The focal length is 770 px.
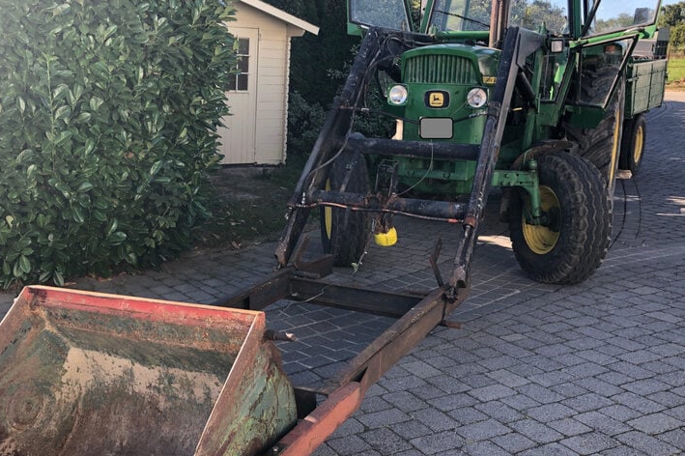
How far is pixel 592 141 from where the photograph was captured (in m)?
8.39

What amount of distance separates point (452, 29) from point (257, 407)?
5986 mm

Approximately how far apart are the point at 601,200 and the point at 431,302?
2.66 metres

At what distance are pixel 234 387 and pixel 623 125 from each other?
1009 centimetres

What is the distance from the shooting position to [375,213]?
5.84m

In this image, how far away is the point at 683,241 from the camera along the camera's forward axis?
9.01m

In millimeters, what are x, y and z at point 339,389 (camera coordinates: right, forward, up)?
(-14, 3483, -727)

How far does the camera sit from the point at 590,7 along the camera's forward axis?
26.3ft

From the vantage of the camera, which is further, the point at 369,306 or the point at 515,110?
the point at 515,110

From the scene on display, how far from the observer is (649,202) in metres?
11.2

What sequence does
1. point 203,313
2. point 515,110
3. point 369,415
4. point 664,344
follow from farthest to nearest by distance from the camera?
point 515,110, point 664,344, point 369,415, point 203,313

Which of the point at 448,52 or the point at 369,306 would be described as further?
the point at 448,52

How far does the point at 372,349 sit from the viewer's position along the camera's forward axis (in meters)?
3.93

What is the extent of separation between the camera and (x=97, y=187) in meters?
6.38

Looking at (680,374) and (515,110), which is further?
(515,110)

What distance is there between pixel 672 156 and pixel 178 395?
48.1ft

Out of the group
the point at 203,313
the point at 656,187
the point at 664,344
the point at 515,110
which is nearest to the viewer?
the point at 203,313

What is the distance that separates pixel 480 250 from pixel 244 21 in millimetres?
6373

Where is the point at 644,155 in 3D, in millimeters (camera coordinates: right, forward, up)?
(6030, 15860, 1458)

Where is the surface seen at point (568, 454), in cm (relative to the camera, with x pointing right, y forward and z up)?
(117, 410, -118)

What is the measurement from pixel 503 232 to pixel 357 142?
3499mm

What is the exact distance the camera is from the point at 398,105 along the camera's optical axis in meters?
6.98

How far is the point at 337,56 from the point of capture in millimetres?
15712
